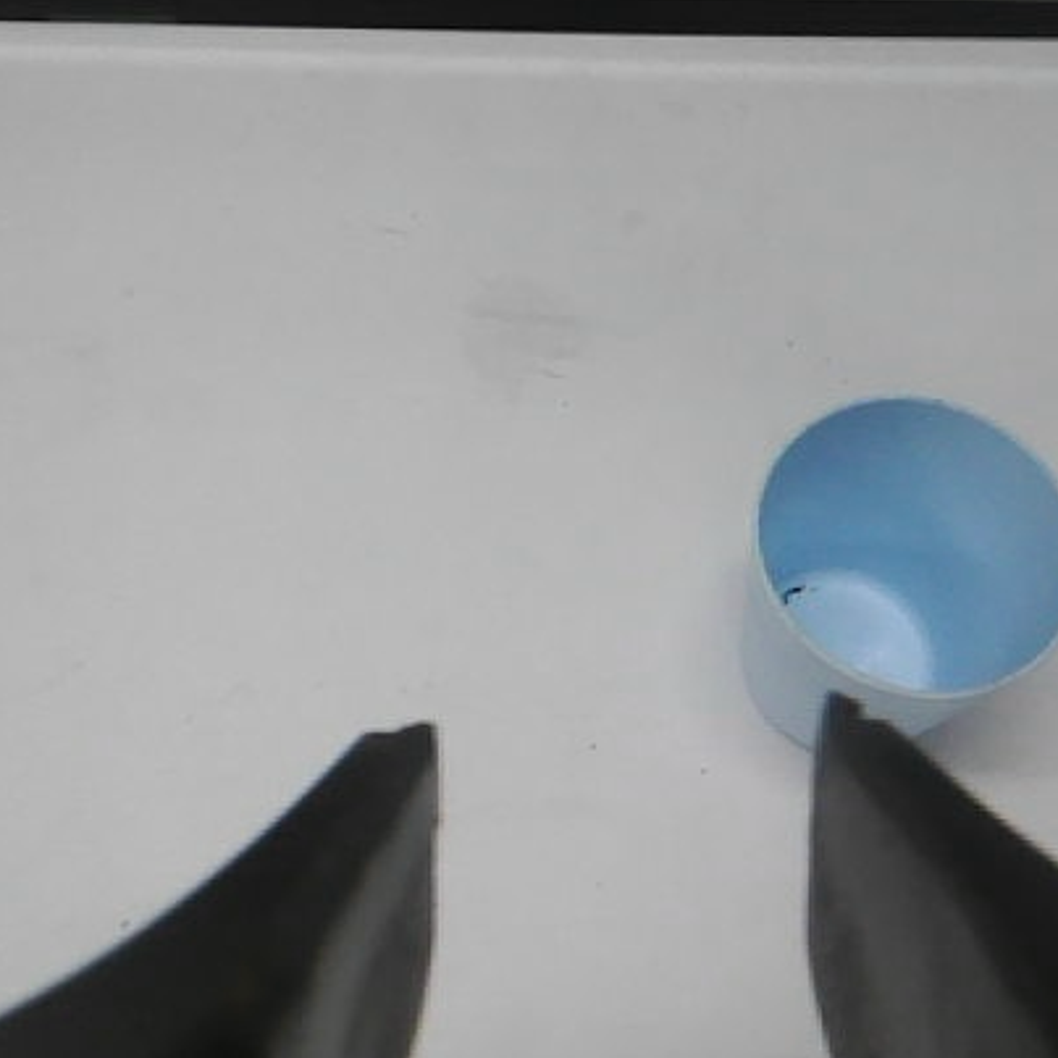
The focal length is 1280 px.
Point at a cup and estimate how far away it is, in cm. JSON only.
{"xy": [917, 560], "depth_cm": 35.9}
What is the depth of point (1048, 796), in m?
0.353
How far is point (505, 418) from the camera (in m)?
0.395
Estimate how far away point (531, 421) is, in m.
0.395
